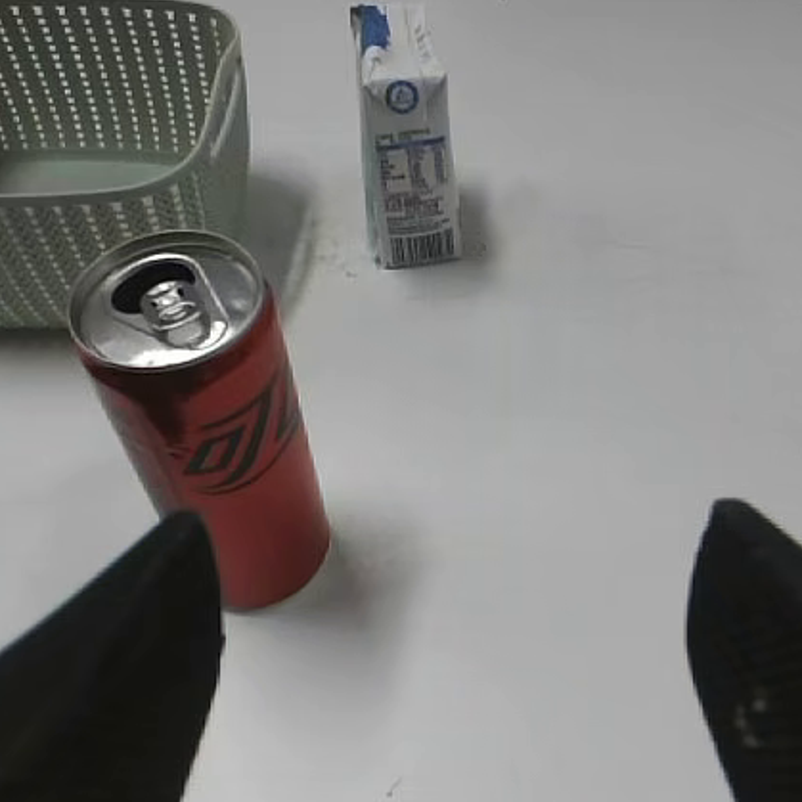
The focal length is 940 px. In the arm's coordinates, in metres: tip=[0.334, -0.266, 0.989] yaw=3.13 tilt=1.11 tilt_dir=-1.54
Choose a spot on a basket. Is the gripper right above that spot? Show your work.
Basket: at (46, 251)
Going straight down, the gripper lands: below the image
Gap right in the image ≈ -0.177 m
Gap up in the image ≈ 0.235 m
Image right, in the arm's axes = (cos(yaw), sin(yaw)) = (cos(3.13), sin(3.13)) = (-1.000, 0.012)
Image up, in the arm's axes = (-sin(yaw), cos(yaw)) = (-0.012, -1.000)
Move = gap right × image right + gap up × image up = -0.177 × (-1.000, 0.012) + 0.235 × (-0.012, -1.000) = (0.174, -0.237) m
Target = tip + move = (0.334, -0.266) + (0.174, -0.237) = (0.508, -0.503) m
Distance to move = √(0.174² + (-0.237)²) = 0.294 m
Lined up (within 0.02 m)? 0.294 ≥ 0.02, so no
